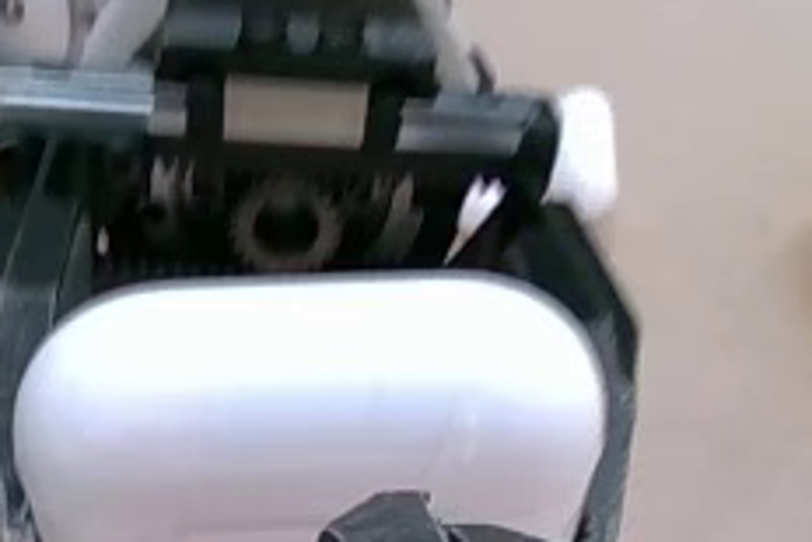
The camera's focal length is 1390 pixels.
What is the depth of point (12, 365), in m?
0.150
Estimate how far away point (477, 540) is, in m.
0.083
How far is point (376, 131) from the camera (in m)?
0.178
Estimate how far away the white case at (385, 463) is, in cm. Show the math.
Real span: about 5.6 cm
Edges: (22, 477), (596, 456)
Apparent span = sqrt((596 - 22)^2 + (477 - 456)^2) = 574 px
Depth = focal length * real span / apparent span = 1390 * 5.6 / 574 = 13.6 cm
